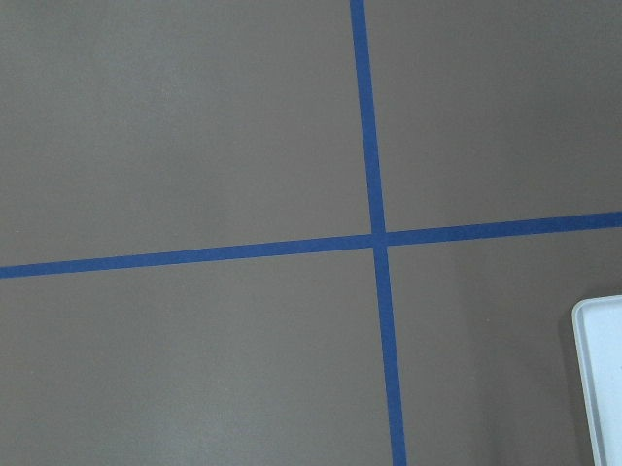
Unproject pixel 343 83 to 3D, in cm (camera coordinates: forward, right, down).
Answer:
(32.7, 2.3, -11.1)

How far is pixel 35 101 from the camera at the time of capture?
0.385m

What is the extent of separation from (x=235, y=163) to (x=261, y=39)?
9.5 cm

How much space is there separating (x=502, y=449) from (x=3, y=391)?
0.414 metres

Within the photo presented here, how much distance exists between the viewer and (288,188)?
338 mm

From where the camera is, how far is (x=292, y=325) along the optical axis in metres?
0.339

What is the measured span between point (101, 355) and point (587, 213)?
0.381 meters

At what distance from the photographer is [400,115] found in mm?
319

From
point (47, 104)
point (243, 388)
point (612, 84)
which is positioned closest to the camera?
point (612, 84)

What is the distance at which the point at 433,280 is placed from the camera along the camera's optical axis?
12.46 inches

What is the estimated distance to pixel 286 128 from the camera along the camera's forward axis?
0.337 m

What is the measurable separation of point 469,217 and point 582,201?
71mm

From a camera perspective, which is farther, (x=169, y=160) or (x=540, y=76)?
(x=169, y=160)

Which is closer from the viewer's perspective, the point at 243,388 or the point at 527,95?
the point at 527,95

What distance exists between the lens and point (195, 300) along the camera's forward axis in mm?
356

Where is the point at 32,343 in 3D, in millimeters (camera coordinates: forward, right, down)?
(390, -241, 93)

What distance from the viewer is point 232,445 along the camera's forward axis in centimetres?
35.1

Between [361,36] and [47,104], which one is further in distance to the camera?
[47,104]

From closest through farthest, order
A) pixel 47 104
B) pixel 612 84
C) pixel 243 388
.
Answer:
1. pixel 612 84
2. pixel 243 388
3. pixel 47 104

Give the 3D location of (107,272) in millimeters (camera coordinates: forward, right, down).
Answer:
(373, -168, 30)

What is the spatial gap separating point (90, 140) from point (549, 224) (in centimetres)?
35.5

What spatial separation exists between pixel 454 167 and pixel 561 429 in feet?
0.623

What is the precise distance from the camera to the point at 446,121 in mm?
312
